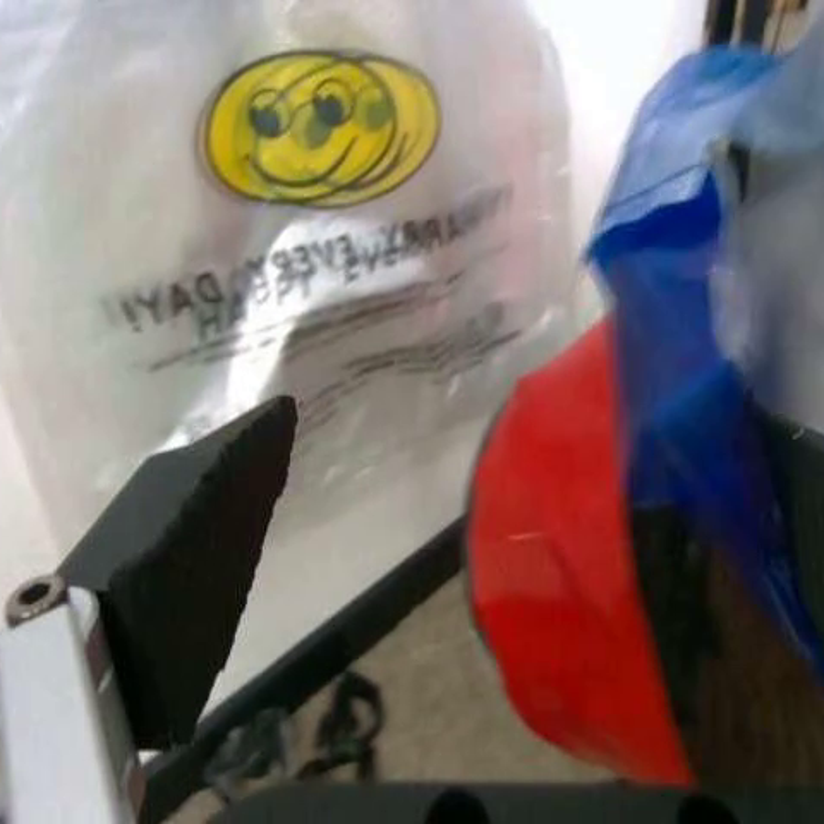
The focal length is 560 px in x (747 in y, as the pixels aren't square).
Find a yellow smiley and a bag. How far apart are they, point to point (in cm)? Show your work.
Yellow smiley: at (325, 129), depth ~ 32.0 cm
Bag: at (222, 206), depth ~ 30.3 cm
Offset in the image plane ~ 6.4 cm
Depth offset = 32.0 - 30.3 = 1.7 cm
Straight-line distance = sqrt(offset in the image plane**2 + depth offset**2) = sqrt(6.4**2 + 1.7**2) = 6.6 cm
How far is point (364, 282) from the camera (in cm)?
34.6
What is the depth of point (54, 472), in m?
0.28
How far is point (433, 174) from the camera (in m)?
0.35
